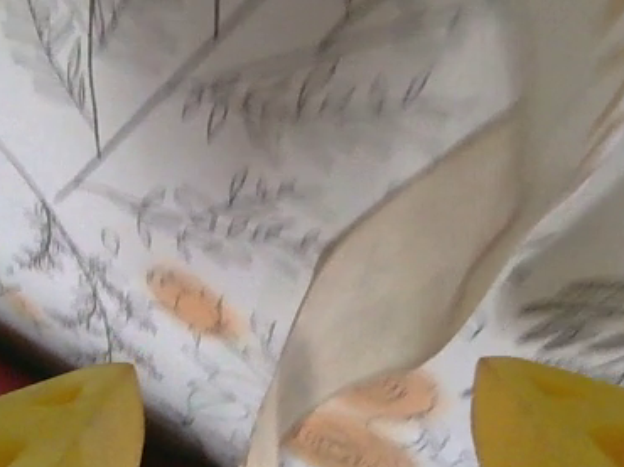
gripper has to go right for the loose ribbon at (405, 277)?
Yes
